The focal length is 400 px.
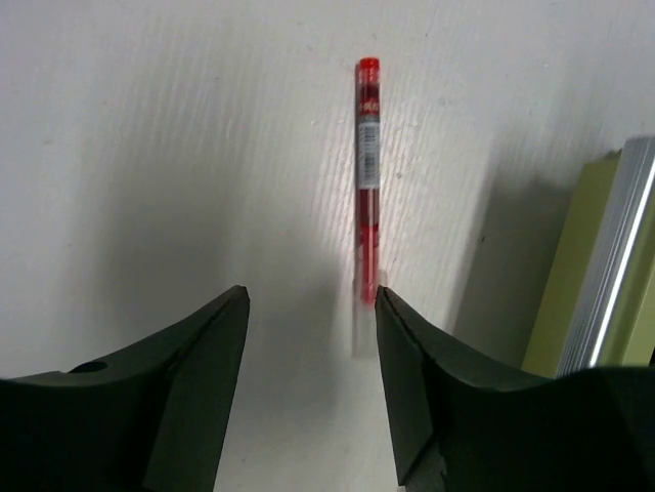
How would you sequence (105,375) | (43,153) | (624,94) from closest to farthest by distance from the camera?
(105,375) < (43,153) < (624,94)

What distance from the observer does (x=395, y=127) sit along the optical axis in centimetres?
19.0

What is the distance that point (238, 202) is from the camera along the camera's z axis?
186 mm

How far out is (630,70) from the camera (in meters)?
0.200

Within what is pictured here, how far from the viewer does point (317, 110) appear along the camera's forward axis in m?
0.185

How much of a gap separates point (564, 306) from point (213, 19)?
193 millimetres

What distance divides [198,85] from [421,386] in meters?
0.160

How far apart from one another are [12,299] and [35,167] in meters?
0.061

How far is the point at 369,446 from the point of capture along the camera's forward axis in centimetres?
20.8

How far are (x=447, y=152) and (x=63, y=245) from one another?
18.4 cm

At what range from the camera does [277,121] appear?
0.601ft

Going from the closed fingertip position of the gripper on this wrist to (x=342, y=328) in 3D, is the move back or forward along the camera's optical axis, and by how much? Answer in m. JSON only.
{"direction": "forward", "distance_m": 0.049}

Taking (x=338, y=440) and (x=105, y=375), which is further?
(x=338, y=440)

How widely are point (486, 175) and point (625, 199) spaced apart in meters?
0.072

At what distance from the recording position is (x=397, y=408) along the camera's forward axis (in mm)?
103

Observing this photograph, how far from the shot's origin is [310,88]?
0.183 metres

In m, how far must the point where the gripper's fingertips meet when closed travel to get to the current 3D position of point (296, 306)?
0.047

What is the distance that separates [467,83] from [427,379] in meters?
0.164

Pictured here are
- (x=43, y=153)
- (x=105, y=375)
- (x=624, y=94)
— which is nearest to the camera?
(x=105, y=375)

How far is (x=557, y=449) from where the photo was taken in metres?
0.039

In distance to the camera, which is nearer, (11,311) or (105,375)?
(105,375)

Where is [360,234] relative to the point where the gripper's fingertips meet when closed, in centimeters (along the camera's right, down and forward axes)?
(2.2, -2.5, 4.1)

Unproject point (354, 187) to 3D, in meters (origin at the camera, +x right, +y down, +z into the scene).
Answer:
(0.013, -0.031, 0.191)

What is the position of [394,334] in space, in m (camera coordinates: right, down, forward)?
(0.018, 0.022, 0.108)

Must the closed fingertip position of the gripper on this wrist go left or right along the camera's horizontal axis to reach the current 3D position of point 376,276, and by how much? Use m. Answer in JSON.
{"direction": "right", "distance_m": 0.029}

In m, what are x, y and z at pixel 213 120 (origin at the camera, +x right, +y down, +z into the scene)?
(-0.052, -0.059, 0.180)
